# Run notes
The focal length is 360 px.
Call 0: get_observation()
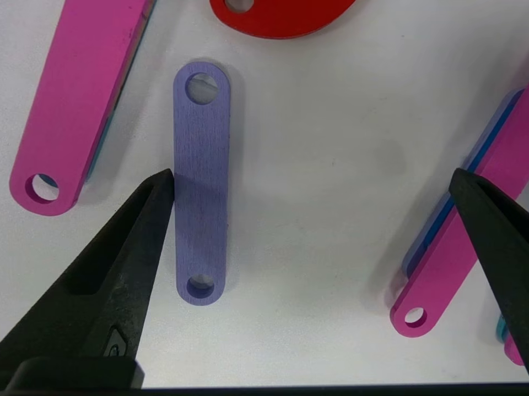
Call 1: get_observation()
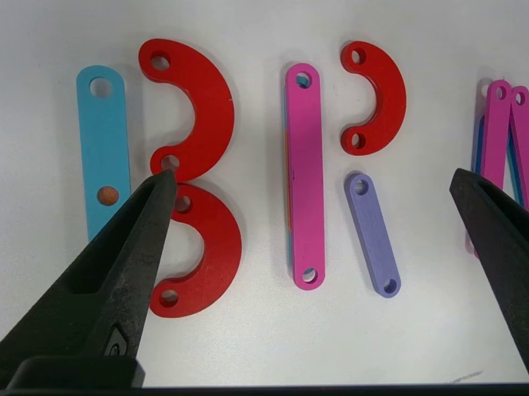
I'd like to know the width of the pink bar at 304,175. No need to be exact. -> Roughly 2 cm.
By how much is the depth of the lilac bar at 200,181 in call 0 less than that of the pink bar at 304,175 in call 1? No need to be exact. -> 8 cm.
